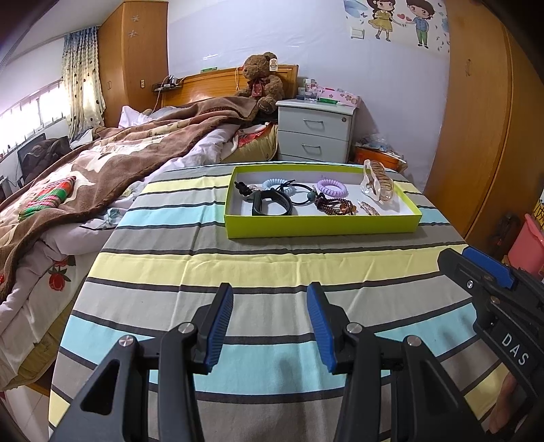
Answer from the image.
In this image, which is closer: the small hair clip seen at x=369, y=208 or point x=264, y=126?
The nearer one is the small hair clip seen at x=369, y=208.
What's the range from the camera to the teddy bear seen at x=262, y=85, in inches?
40.5 inches.
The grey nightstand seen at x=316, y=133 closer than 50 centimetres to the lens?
No.
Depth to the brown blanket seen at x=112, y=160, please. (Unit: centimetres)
61.3 centimetres from the camera.
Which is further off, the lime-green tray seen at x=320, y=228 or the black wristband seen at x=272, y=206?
That's the black wristband.
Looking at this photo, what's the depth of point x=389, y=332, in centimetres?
I'd say 15.7 centimetres.
